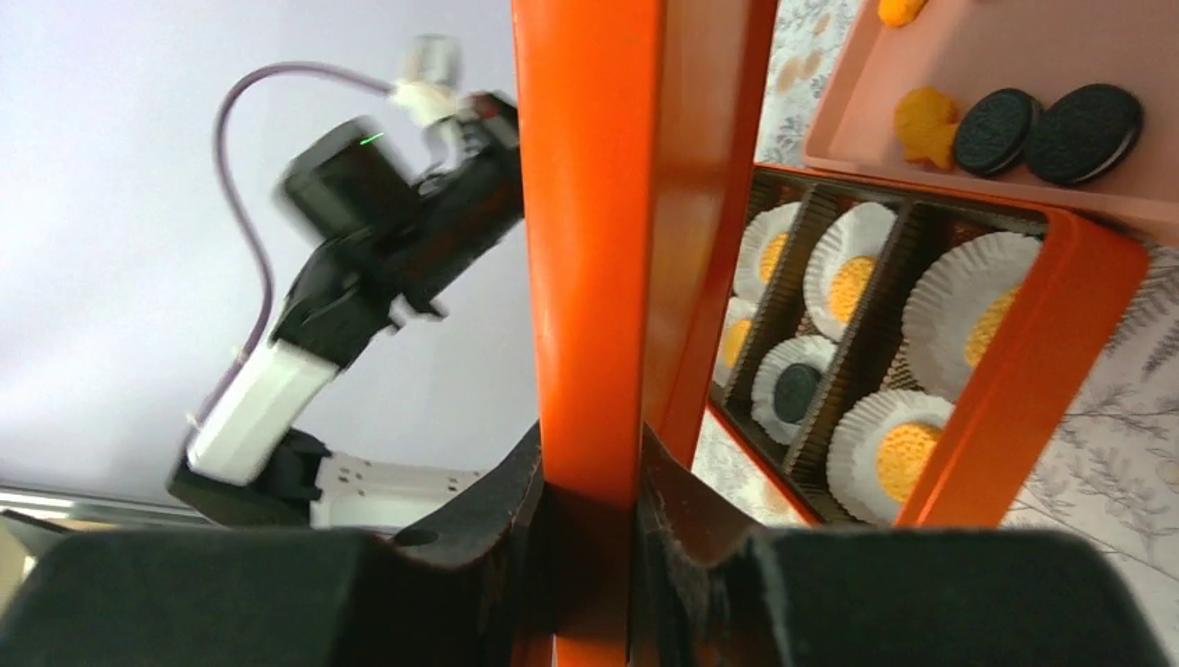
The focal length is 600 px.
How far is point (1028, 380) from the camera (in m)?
0.269
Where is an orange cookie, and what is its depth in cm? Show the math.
Position in the image: (922, 117)
Edge pixels: (921, 161), (929, 87)
Size in pixels = sqrt((929 - 921)**2 + (161 - 87)**2) = 74 px
Physical size ~ 4.8 cm
Distance from the camera = focal length * physical size / size in pixels = 600 * 4.8 / 74 = 38.9 cm
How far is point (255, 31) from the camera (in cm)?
72.1
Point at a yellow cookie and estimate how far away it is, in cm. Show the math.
Position in the image: (907, 445)
Edge pixels: (884, 489), (919, 422)
Size in pixels = sqrt((919 - 884)**2 + (489 - 422)**2) = 76 px
Physical size ~ 4.5 cm
Distance from the camera = focal length * physical size / size in pixels = 600 * 4.5 / 76 = 35.5 cm
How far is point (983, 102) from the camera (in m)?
0.332
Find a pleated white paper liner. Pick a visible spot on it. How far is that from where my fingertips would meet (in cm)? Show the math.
Where the fingertips would meet: pixel (592, 414), depth ~ 14.9 cm
Pleated white paper liner: pixel (980, 270), depth ~ 32.1 cm
Ahead = object depth - fingertip depth = 32.1 - 14.9 = 17.2 cm
Right of the fingertips ~ 20.8 cm
Down from the fingertips ~ -5.6 cm
Straight-line distance = sqrt(ahead**2 + right**2 + down**2) = sqrt(17.2**2 + 20.8**2 + (-5.6)**2) = 27.6 cm
